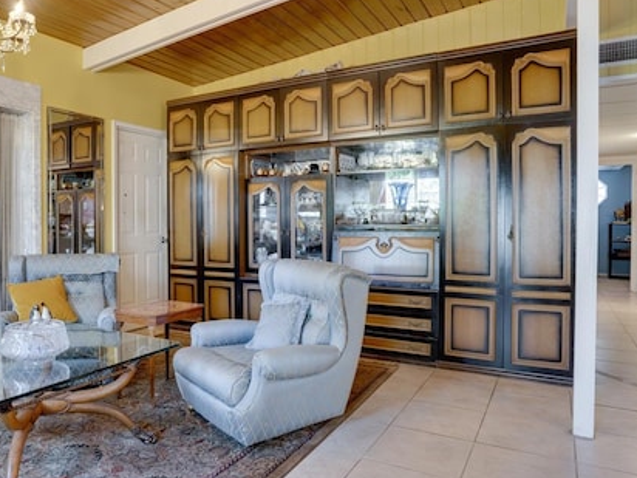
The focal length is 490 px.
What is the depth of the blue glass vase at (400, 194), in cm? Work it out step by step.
Endpoints: (400, 180), (400, 211)
Actual size ≈ 29.3 cm
Size in the image = 211 - 180 = 31 px
Distance = focal length * actual size / size in the image = 490 * 29.3 / 31 = 463.1 cm
